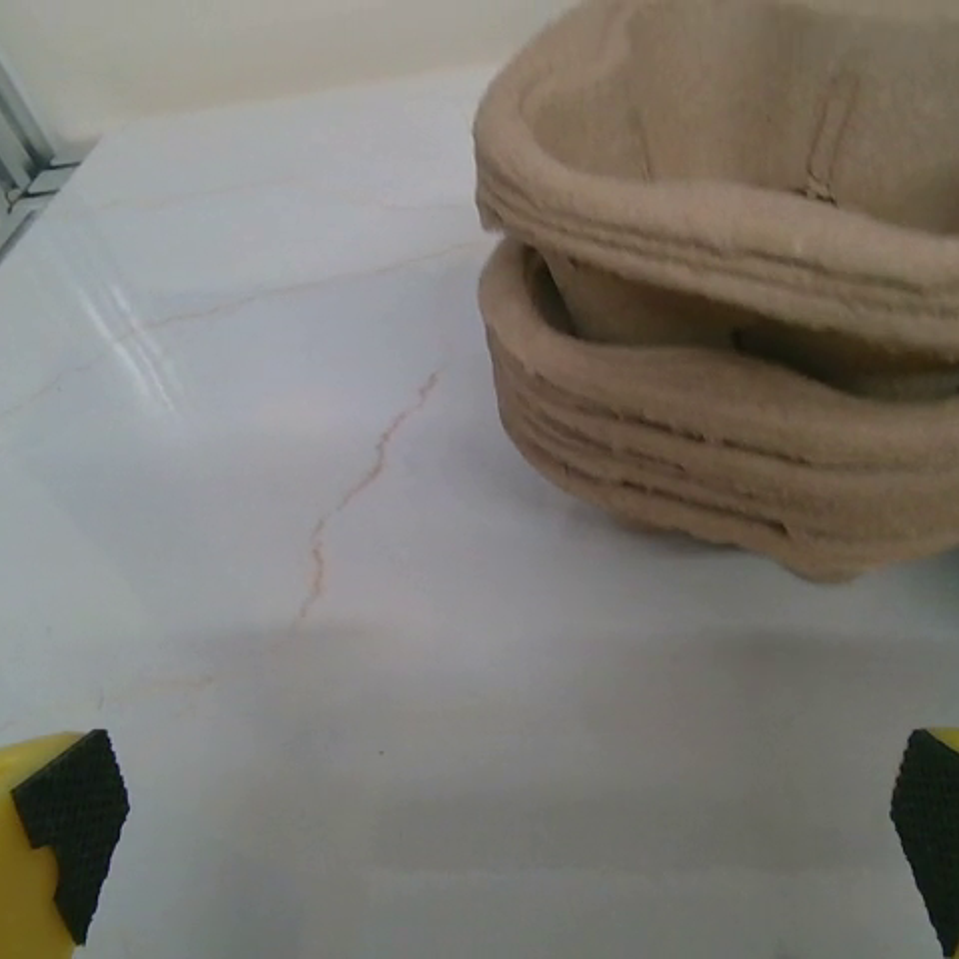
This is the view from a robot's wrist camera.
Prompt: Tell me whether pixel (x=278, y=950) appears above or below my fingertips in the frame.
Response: below

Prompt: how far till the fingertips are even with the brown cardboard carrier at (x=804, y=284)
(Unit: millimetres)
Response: about 30 mm

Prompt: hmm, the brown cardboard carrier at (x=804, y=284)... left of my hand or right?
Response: right

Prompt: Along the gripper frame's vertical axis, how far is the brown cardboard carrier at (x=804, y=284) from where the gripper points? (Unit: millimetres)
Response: 51 mm up

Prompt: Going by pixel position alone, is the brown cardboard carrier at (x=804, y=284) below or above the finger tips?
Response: above

